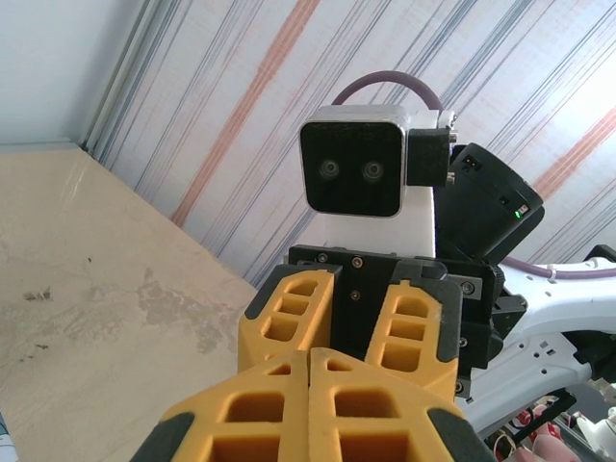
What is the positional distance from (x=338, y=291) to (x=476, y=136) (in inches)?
23.55

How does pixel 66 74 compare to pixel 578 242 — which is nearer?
pixel 578 242

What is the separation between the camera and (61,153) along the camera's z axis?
710 millimetres

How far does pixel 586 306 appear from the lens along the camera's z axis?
333 millimetres

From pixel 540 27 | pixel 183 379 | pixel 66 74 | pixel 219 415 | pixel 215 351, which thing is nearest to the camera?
pixel 219 415

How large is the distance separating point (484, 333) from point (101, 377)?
16.78 inches

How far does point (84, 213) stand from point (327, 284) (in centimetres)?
60.6

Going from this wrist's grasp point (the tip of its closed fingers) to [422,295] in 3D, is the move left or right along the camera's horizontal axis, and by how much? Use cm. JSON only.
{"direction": "right", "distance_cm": 4.1}

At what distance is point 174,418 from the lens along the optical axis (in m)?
0.062

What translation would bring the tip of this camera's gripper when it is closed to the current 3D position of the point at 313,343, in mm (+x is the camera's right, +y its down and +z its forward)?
(2, 5, 36)

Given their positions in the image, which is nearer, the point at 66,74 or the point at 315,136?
the point at 315,136

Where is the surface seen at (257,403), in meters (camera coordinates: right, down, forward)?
(-0.009, 0.034, 0.072)

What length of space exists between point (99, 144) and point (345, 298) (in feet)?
2.761

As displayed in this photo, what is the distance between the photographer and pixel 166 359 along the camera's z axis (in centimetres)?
49.5

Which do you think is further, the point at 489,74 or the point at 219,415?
the point at 489,74

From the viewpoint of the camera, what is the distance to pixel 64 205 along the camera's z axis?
0.606 meters

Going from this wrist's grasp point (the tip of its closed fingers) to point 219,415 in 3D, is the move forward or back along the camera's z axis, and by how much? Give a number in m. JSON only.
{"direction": "back", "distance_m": 0.030}

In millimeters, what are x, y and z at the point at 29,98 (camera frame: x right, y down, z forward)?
(-519, -245, 701)

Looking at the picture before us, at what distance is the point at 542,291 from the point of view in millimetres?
321

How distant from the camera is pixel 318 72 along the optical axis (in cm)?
68.8

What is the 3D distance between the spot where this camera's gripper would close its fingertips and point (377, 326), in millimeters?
35

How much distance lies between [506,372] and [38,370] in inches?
20.09

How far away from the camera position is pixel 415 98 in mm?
663

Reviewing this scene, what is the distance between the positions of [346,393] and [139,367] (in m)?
0.467

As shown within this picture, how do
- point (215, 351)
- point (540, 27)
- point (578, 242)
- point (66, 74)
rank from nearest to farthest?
point (215, 351) → point (540, 27) → point (578, 242) → point (66, 74)

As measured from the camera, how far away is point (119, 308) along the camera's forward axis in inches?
20.23

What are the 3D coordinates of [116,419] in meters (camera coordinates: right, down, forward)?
(-0.201, 0.204, 0.398)
